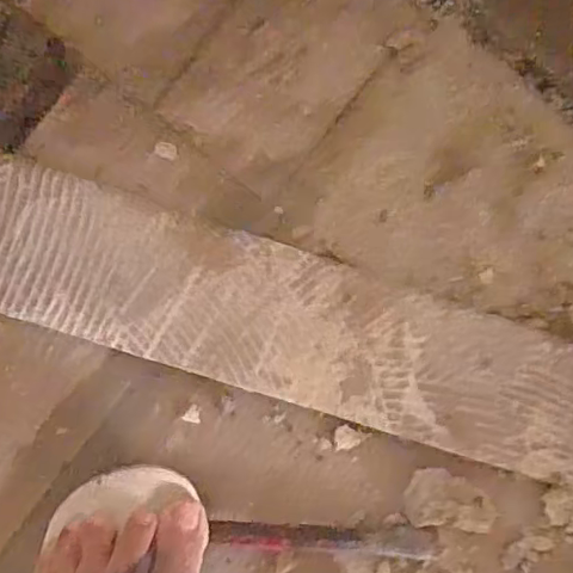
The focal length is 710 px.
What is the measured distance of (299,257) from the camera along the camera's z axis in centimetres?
46.1

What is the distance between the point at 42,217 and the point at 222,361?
14.4 centimetres

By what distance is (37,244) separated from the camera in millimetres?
444

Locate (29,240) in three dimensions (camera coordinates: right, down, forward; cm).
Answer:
(-15.9, -2.8, 44.3)

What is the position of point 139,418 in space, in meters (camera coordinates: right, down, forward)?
(-0.096, 0.086, 0.456)

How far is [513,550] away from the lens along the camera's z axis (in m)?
0.47

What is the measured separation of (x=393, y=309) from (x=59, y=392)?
22.3 cm

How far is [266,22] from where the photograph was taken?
47.2 centimetres

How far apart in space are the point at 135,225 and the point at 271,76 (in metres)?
0.13

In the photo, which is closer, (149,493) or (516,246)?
(149,493)

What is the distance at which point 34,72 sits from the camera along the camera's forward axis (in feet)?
1.52

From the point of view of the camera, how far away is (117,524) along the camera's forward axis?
0.41m

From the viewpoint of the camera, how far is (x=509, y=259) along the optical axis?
48.2cm

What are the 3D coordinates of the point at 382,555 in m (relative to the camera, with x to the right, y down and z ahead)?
(0.064, 0.179, 0.463)

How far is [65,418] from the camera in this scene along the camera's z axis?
457 millimetres

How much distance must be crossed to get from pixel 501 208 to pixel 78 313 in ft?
0.94

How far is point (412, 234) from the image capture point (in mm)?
474

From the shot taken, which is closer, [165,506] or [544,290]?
[165,506]

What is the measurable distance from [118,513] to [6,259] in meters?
0.17

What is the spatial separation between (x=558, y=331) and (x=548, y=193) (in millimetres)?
94

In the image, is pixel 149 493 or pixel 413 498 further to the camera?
pixel 413 498
